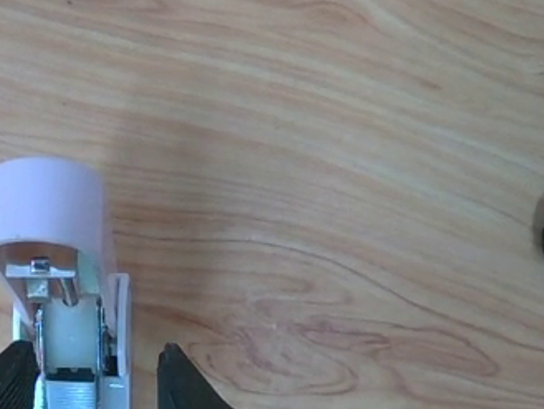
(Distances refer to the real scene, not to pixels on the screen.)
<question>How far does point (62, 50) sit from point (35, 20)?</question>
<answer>0.4 inches</answer>
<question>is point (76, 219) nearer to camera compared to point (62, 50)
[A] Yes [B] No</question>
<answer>[A] Yes</answer>
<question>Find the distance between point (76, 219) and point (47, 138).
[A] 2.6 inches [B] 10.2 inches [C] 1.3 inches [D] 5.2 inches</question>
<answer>[A] 2.6 inches</answer>
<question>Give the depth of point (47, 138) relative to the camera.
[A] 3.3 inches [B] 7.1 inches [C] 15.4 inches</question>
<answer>[B] 7.1 inches</answer>
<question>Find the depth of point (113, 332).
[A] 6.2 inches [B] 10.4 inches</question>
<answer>[A] 6.2 inches</answer>
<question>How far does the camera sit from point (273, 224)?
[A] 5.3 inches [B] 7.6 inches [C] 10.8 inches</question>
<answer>[B] 7.6 inches</answer>
